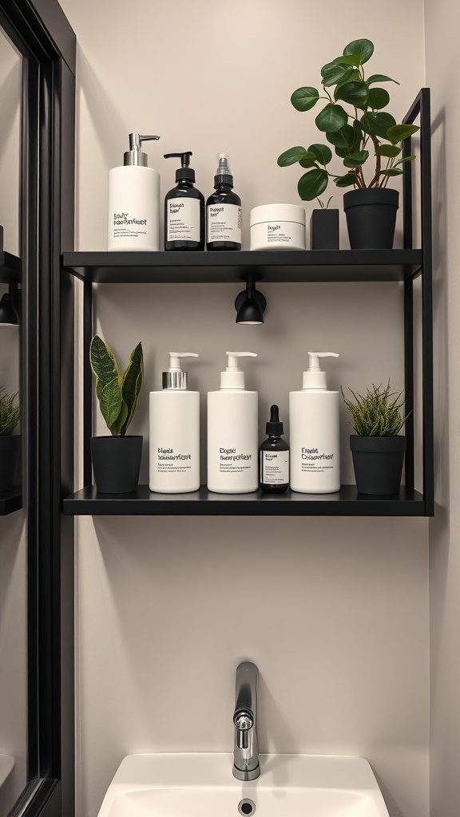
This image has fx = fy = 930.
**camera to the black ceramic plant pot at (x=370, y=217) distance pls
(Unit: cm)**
Roughly 129.0 cm

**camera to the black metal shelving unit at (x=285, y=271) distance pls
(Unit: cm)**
Roughly 133.0 cm

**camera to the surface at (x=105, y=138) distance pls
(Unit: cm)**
Roughly 142.7 cm

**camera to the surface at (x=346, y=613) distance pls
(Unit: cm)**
Roughly 141.4 cm

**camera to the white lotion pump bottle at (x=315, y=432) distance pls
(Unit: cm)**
Roughly 131.6 cm

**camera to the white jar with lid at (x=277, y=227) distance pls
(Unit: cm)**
Roughly 128.9 cm

